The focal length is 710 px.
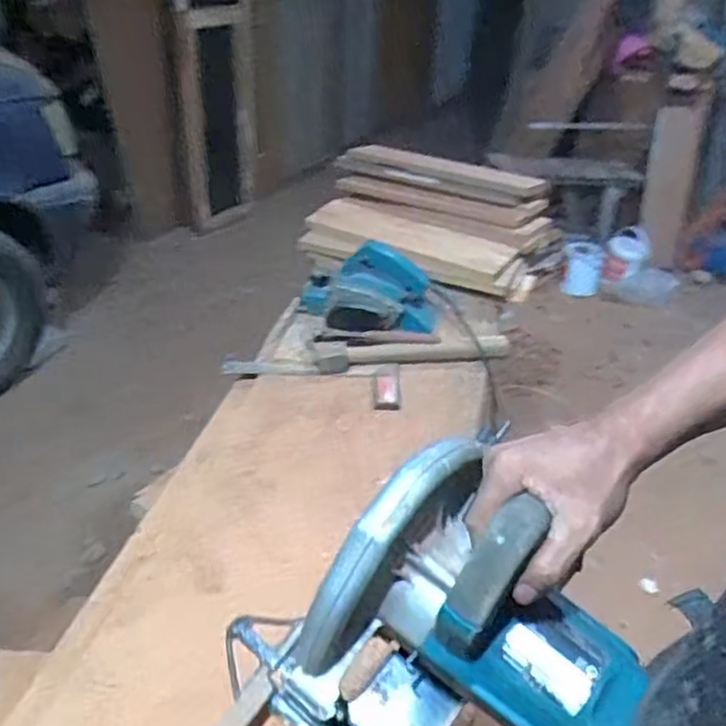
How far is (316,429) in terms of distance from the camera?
44.09 inches

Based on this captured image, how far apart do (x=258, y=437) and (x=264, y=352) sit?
26.1 cm

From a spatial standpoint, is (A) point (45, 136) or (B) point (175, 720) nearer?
(B) point (175, 720)

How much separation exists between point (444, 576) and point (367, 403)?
701mm

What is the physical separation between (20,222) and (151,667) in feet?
6.758

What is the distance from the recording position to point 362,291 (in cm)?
131.7

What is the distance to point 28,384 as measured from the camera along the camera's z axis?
259.1cm

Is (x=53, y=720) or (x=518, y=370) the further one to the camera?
(x=518, y=370)

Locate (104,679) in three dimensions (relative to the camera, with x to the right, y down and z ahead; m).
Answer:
(-0.280, 0.342, 0.764)

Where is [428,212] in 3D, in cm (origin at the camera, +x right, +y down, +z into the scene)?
(14.7, -33.9, 158.8)

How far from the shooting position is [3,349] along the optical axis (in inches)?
97.21

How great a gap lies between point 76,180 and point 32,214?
249mm

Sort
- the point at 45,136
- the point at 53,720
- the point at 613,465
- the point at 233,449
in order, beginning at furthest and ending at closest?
the point at 45,136 → the point at 233,449 → the point at 53,720 → the point at 613,465

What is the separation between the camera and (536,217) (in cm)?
155.0

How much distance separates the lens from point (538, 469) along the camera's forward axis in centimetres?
45.4

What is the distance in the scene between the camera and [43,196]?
2.465m

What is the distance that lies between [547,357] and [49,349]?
1.864m

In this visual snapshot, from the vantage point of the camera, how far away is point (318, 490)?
3.333 feet

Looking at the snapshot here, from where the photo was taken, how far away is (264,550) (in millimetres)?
920

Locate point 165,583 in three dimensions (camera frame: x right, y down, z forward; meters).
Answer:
(-0.243, 0.271, 0.869)

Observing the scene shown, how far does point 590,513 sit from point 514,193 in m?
1.231

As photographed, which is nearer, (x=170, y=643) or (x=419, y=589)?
(x=419, y=589)

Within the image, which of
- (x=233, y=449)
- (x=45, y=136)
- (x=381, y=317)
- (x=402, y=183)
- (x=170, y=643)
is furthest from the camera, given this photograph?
(x=45, y=136)
